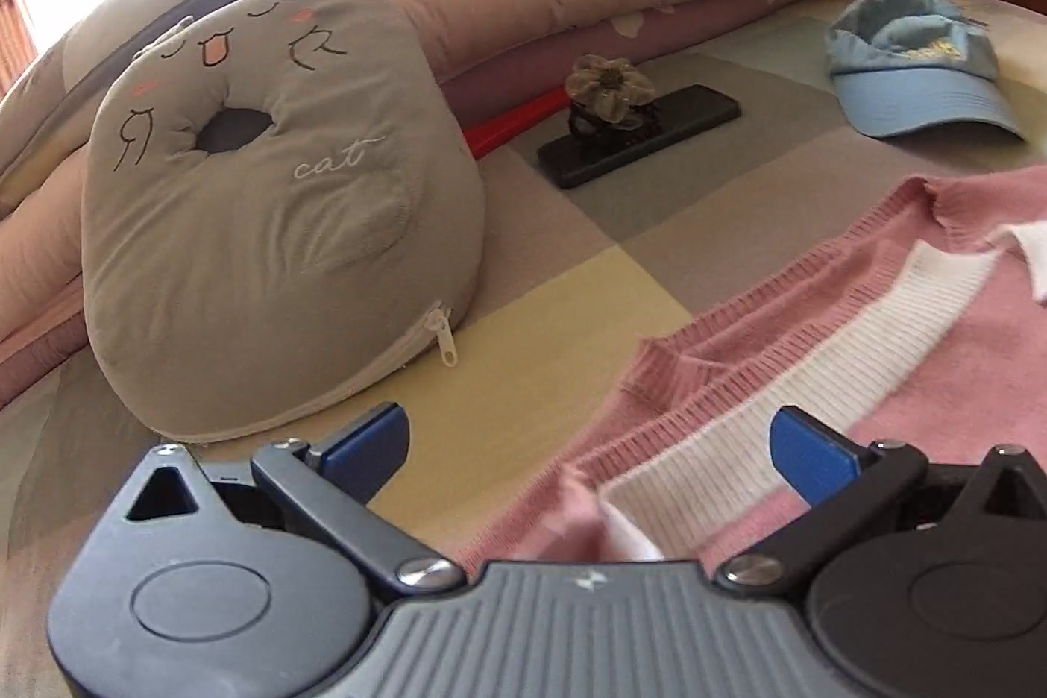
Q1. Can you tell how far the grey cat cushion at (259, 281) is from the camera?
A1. 29.8 cm

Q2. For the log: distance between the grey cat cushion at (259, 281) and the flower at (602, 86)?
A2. 30.0 cm

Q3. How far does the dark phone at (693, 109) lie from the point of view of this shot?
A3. 44.4 cm

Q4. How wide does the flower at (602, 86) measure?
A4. 6.5 cm

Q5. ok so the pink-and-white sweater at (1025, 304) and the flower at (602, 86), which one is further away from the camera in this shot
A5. the flower

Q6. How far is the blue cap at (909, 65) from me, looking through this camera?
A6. 36.7 cm

